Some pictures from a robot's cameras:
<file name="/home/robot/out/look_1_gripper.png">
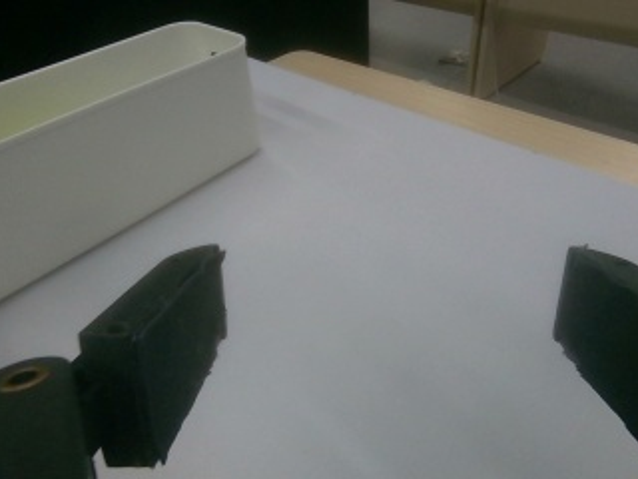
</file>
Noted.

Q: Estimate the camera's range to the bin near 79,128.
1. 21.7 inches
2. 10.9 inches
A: 2
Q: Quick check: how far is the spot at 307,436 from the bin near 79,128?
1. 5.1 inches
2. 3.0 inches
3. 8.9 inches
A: 3
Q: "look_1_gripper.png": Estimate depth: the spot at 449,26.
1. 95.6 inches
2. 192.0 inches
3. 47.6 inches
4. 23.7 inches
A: 1
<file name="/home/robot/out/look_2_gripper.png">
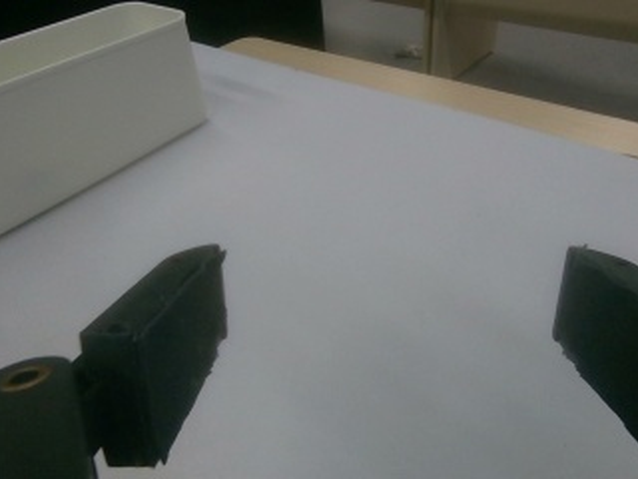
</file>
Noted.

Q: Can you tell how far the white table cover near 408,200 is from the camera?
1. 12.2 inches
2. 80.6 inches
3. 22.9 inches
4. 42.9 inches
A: 1
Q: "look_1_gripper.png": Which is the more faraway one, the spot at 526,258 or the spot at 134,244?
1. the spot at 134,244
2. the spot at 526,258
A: 1
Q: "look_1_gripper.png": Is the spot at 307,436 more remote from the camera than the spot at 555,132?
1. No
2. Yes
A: 1
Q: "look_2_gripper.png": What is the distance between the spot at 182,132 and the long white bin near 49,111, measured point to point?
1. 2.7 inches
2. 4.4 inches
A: 2
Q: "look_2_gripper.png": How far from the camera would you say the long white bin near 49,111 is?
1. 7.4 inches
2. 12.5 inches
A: 2
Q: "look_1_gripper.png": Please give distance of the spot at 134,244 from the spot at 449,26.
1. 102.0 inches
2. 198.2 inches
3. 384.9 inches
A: 1
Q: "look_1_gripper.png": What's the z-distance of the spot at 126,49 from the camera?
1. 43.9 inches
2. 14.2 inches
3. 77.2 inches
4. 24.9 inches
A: 2
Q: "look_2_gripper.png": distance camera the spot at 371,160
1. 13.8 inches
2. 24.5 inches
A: 1
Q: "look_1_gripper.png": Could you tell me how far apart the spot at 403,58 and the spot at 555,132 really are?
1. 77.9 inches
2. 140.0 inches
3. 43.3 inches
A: 1
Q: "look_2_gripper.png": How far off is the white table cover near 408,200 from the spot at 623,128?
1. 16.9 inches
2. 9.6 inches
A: 2
